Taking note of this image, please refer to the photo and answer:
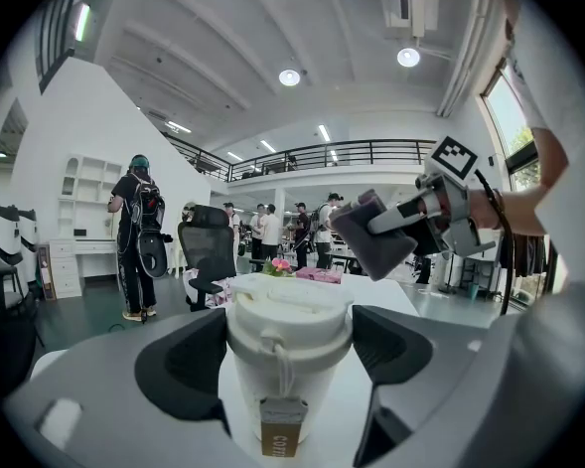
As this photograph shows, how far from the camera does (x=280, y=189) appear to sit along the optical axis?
4529 mm

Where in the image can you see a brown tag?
[283,430]

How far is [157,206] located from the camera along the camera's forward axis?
44.52 inches

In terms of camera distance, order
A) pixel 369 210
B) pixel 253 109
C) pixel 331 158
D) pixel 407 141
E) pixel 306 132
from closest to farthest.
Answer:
1. pixel 369 210
2. pixel 407 141
3. pixel 331 158
4. pixel 253 109
5. pixel 306 132

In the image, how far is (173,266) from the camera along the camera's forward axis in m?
2.53

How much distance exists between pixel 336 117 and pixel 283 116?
1970mm

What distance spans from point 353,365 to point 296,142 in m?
8.03

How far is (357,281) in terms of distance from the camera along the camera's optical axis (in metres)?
0.75

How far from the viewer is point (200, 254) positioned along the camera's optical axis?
0.96 metres

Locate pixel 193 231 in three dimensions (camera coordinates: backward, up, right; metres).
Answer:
(-0.967, 0.024, -0.716)

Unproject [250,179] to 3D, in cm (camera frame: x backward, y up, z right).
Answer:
(-495.7, 190.7, -144.5)

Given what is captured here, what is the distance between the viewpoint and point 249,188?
510.2 cm

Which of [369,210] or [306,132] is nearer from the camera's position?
[369,210]

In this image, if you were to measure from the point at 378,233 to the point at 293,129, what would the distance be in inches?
282.79

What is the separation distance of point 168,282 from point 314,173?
4.15m

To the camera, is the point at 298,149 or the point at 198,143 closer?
the point at 298,149

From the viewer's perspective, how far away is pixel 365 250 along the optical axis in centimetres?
21.0

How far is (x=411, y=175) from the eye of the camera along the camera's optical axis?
9.509 feet
